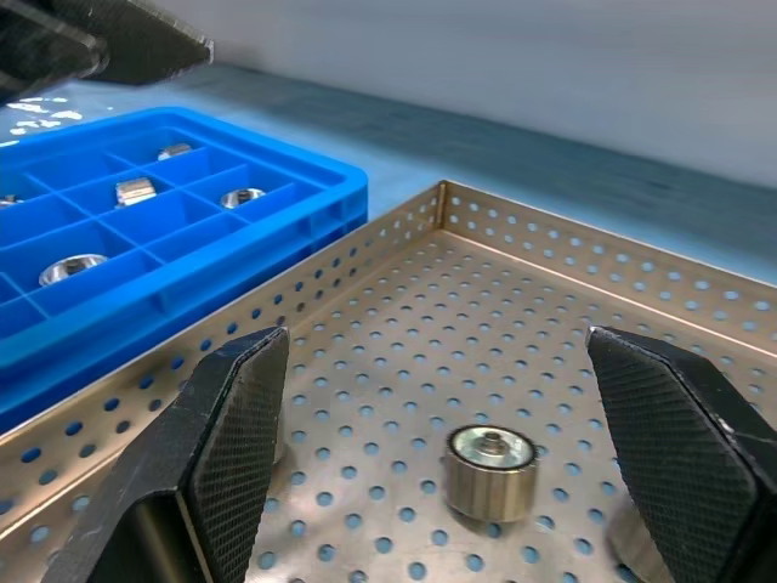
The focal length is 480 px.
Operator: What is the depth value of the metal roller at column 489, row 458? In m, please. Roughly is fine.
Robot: It's 0.18 m away.
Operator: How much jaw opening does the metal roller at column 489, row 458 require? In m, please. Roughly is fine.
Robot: 0.03 m
